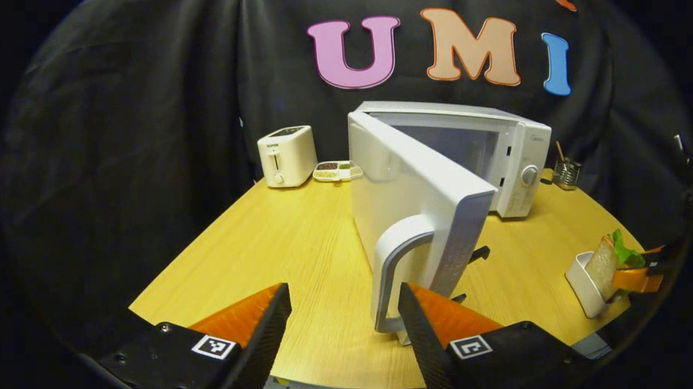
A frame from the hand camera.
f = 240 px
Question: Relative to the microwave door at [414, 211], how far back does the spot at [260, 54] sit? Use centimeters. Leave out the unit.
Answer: 54.1

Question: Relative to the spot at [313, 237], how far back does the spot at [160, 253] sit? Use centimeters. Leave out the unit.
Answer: 10.4

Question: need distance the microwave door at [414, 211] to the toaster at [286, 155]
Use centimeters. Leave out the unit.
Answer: 52.3

